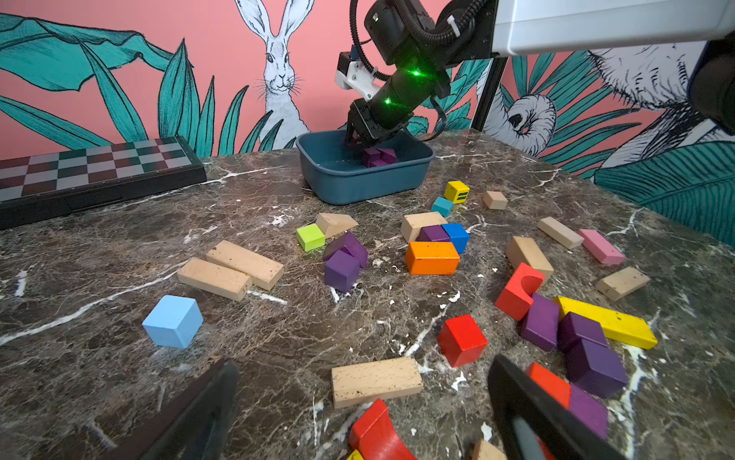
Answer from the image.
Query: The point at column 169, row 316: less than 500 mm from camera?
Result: Yep
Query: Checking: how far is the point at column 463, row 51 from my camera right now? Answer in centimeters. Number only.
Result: 29.6
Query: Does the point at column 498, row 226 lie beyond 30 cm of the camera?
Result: Yep
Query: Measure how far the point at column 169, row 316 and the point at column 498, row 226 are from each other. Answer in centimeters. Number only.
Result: 45.1
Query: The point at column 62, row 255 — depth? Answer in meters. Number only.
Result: 0.293
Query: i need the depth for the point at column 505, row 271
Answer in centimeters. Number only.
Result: 34.9
